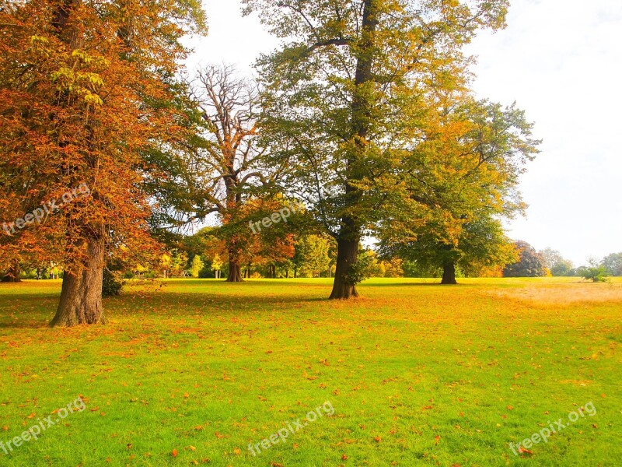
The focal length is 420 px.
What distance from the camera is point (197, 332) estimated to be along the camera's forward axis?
40.5ft

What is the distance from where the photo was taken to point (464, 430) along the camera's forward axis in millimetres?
5586

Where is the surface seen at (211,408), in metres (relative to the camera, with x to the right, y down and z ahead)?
(-1.49, 2.62, 6.31)

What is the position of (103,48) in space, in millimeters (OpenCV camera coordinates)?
(-6075, -5394, 12281)

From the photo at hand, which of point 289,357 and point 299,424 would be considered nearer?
point 299,424

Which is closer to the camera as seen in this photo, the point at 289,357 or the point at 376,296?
the point at 289,357

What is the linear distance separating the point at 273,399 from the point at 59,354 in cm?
580

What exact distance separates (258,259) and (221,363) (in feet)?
95.0

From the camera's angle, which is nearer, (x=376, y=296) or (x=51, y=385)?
(x=51, y=385)

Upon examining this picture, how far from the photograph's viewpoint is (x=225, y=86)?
3459 centimetres

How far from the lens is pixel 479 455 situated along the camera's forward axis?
492cm

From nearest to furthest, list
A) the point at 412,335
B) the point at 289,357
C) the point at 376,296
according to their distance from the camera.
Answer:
1. the point at 289,357
2. the point at 412,335
3. the point at 376,296

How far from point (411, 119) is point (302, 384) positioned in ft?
44.5

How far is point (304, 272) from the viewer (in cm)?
6303

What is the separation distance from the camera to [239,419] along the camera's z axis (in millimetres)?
5902

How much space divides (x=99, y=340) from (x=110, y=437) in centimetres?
637

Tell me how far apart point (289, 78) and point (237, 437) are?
55.5 feet

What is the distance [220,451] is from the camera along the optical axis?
498 cm

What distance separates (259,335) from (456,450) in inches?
302

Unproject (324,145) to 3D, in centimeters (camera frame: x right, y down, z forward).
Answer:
(64, -413, 1969)

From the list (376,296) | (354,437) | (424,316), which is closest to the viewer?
(354,437)

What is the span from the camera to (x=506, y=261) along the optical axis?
36.1 m

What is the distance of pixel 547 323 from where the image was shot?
1397 cm
